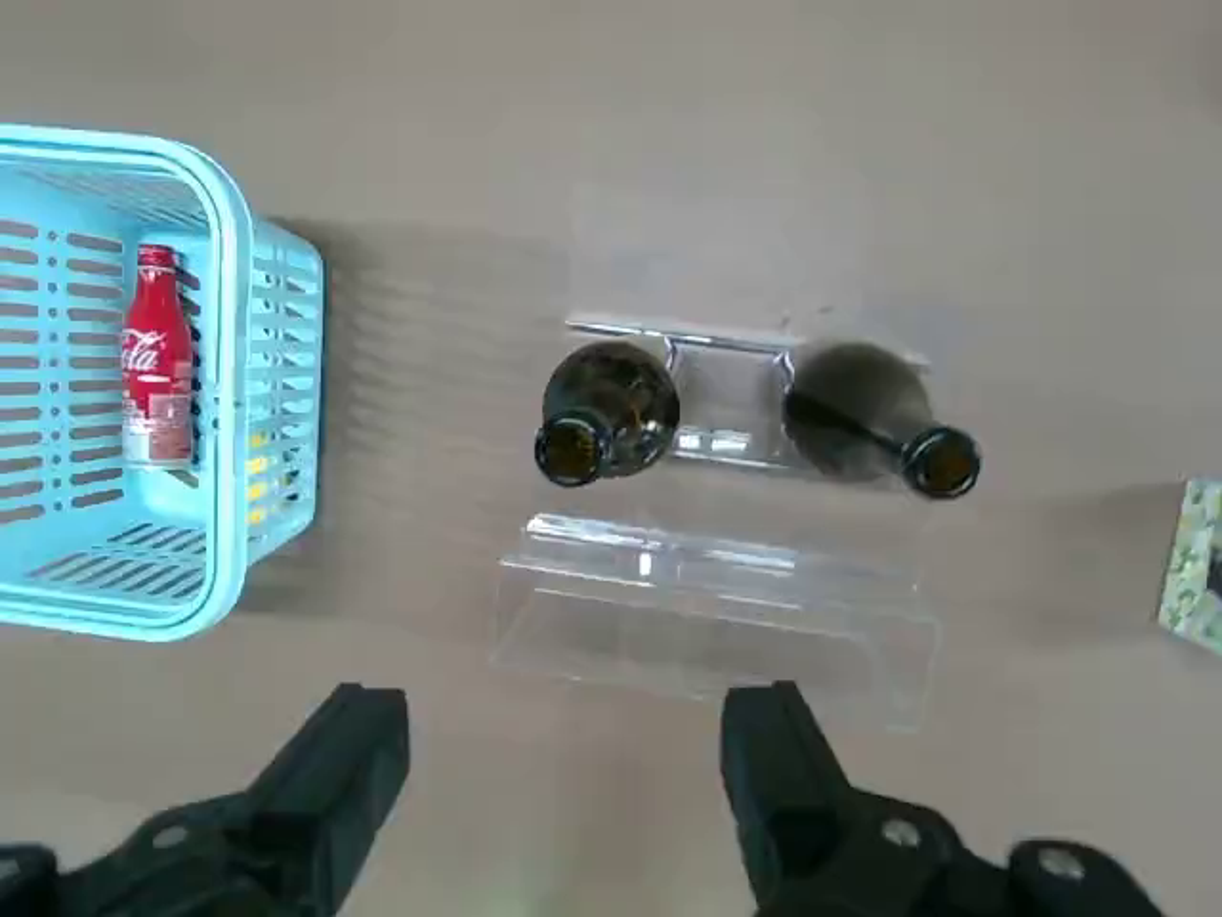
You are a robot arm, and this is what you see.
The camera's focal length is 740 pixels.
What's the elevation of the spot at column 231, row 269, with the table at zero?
approximately 17.7 cm
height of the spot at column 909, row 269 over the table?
approximately 0.0 cm
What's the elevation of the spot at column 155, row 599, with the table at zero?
approximately 15.0 cm
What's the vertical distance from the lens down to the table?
approximately 61.0 cm
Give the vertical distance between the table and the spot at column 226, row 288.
approximately 17.7 cm
